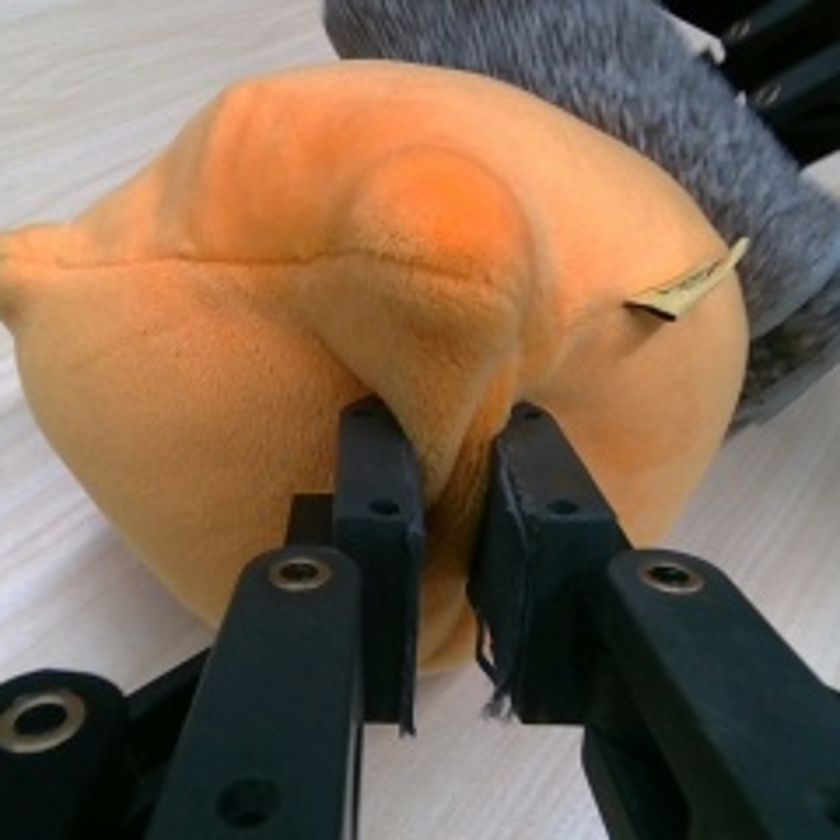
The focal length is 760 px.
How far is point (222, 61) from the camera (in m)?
0.323
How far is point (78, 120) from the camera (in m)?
0.281
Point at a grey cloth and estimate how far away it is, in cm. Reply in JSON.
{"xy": [593, 54], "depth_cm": 15.4}
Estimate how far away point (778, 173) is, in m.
0.157
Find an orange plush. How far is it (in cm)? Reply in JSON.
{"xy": [393, 236], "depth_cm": 8.7}
